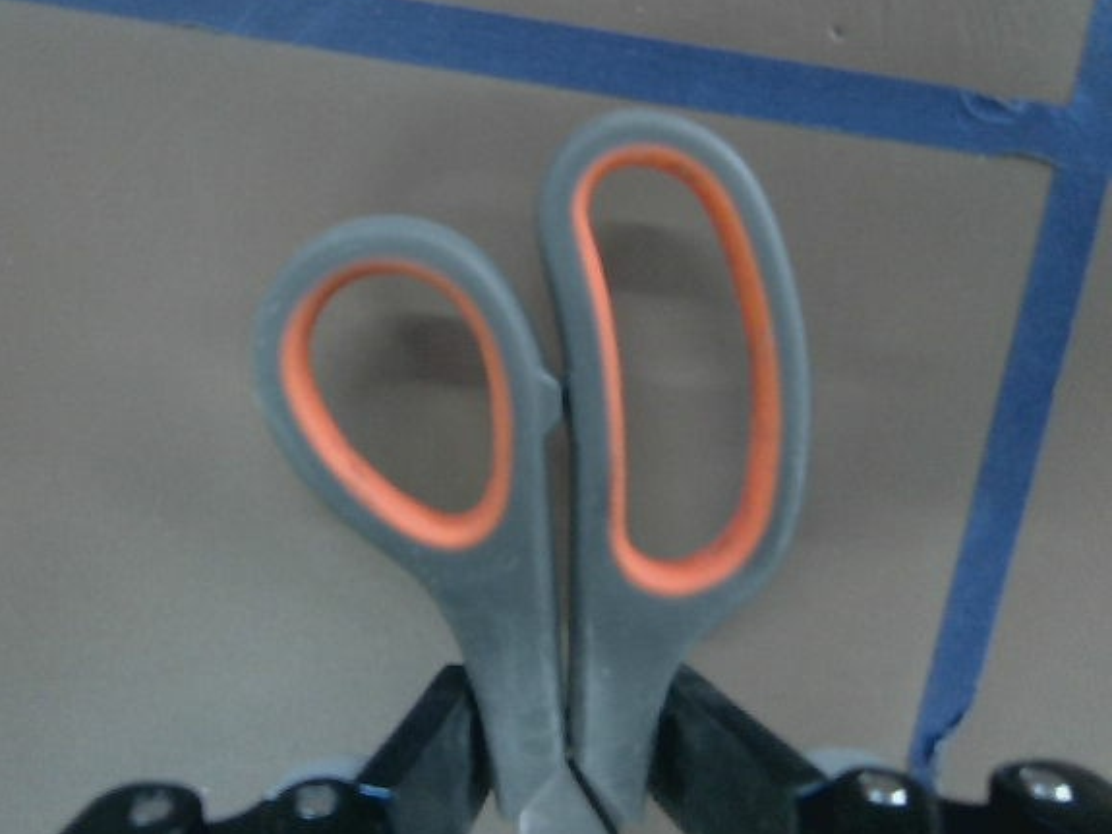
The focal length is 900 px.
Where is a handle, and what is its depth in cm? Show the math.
Position in the image: (641, 608)
Endpoints: (576, 469), (804, 455)
Size in the image = sqrt((804 - 576)**2 + (469 - 455)**2) = 228 px
Actual size ~ 4.0 cm
Distance = focal length * actual size / size in the image = 900 * 4.0 / 228 = 15.8 cm
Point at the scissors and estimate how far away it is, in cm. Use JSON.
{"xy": [567, 724], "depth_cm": 15.3}
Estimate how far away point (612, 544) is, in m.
0.149
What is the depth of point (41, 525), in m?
0.162
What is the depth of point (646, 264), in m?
0.153
